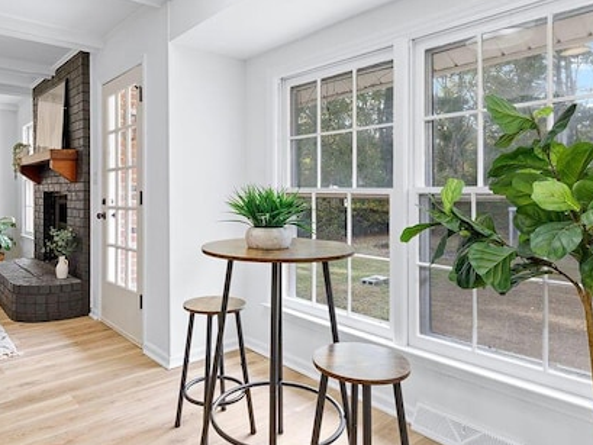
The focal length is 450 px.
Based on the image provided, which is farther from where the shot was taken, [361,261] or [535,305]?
[361,261]

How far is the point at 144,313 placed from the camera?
3300 mm

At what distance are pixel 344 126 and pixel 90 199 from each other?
2606 mm

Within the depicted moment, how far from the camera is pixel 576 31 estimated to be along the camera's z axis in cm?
196

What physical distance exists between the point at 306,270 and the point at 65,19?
8.99 ft

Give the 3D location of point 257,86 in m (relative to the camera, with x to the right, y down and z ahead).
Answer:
(-0.30, -1.00, 3.27)

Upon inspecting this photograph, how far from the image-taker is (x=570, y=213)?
53.8 inches

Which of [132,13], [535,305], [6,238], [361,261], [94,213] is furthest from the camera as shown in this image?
[6,238]

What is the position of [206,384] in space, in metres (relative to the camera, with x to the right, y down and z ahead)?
(-0.40, 0.71, 1.96)

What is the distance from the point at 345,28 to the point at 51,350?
119 inches

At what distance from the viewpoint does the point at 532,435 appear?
202 cm

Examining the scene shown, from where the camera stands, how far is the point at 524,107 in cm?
210

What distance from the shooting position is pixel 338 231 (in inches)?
113

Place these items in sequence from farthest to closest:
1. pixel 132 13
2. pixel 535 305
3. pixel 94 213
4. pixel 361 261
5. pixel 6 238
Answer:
pixel 6 238, pixel 94 213, pixel 132 13, pixel 361 261, pixel 535 305

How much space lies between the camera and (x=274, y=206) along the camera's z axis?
6.06 ft

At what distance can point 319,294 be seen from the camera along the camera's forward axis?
9.97ft

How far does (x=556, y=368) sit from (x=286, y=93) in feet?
7.23

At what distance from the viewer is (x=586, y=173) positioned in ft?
4.58

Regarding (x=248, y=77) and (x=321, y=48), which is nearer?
(x=321, y=48)

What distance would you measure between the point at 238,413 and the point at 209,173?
62.8 inches

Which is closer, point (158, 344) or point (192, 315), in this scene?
point (192, 315)

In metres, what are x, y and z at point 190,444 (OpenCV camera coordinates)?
(-0.50, 1.05, 2.11)

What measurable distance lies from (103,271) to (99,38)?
2087 millimetres
